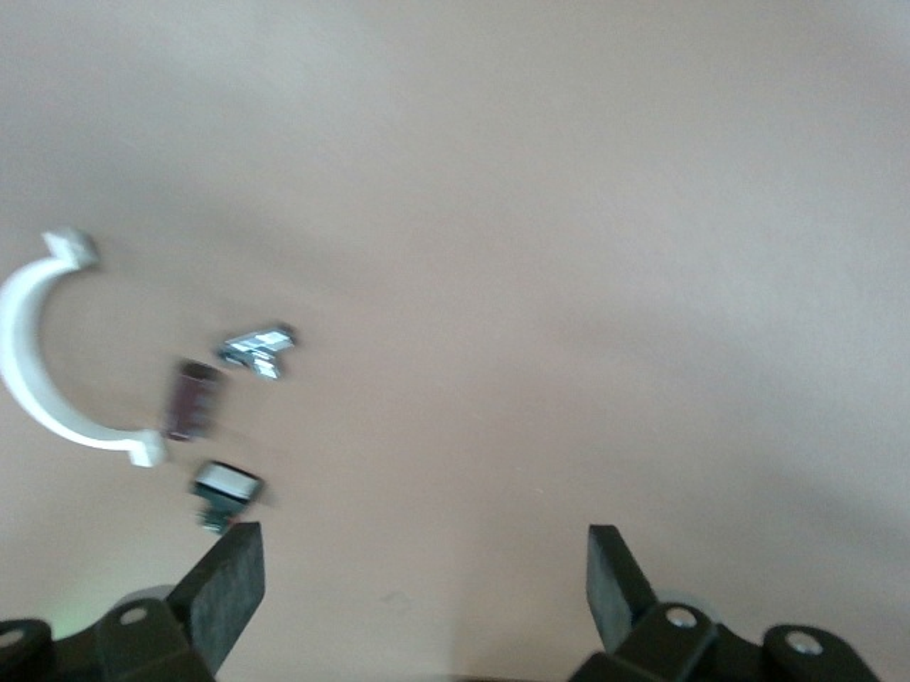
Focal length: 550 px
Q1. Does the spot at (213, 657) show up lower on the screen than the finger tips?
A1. yes

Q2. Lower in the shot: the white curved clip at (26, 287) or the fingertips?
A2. the fingertips

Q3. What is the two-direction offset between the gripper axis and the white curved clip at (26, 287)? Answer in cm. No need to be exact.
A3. left 33 cm and up 9 cm

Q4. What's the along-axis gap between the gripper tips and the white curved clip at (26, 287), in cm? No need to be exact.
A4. 27 cm

